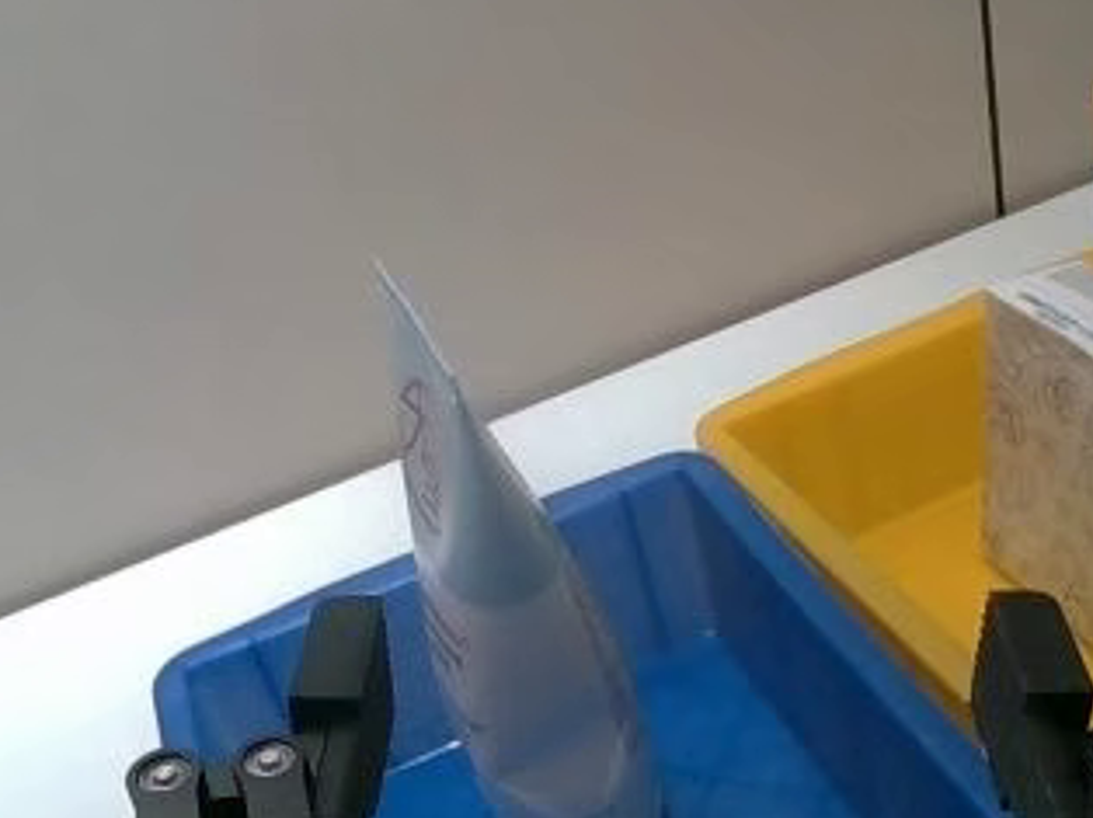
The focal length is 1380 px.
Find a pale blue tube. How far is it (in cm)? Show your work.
Pixel: (506, 649)
Endpoints: (423, 606), (565, 549)
Apparent size = √((565 - 423)² + (606 - 549)²) = 153 px
Real size ≈ 3.8 cm
Distance from the camera = focal length × real size / apparent size = 1380 × 3.8 / 153 = 34.3 cm
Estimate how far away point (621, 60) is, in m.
0.558
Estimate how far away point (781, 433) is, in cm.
44.8
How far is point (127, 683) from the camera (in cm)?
49.0
